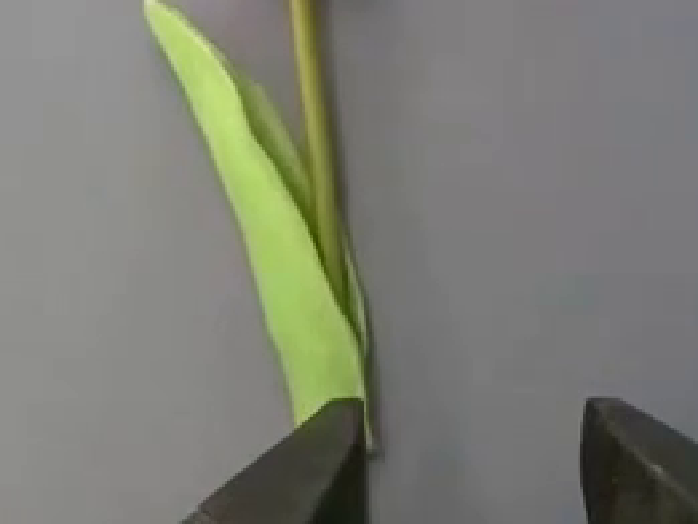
[request] How much distance separates the camera from point (x=311, y=113)?
A. 17 cm B. 34 cm
[reply] A.
[request] Where along the depth axis is point (x=287, y=255), counting from the camera?
A. 11 cm B. 15 cm C. 22 cm D. 7 cm
[reply] B.
[request] Depth check: which is nearer the camera, point (x=691, y=22) or point (x=453, y=482)?
A. point (x=453, y=482) B. point (x=691, y=22)
[reply] A.
[request] How far is point (x=453, y=482) from point (x=62, y=1)?
A. 13 cm B. 3 cm C. 6 cm D. 2 cm
[reply] A.
[request] Please compare point (x=62, y=1) and point (x=413, y=354) and say which is nearer to the camera.
A. point (x=62, y=1) B. point (x=413, y=354)
[reply] B.
